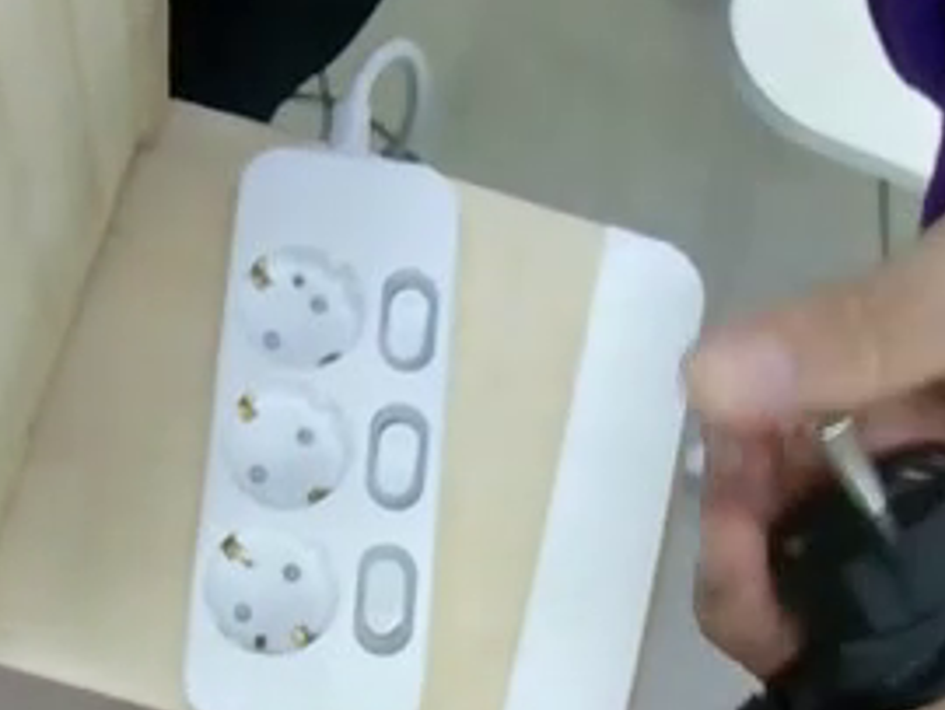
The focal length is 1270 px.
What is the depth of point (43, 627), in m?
0.385
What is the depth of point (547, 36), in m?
1.533
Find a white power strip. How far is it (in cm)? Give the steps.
Pixel: (320, 494)
Edge pixels: (212, 433), (439, 456)
Size in the image = sqrt((439 - 212)**2 + (456 - 433)**2) = 228 px
Physical size ~ 6.7 cm
Distance = focal length * physical size / size in the image = 1270 * 6.7 / 228 = 37.3 cm
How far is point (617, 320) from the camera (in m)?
0.433
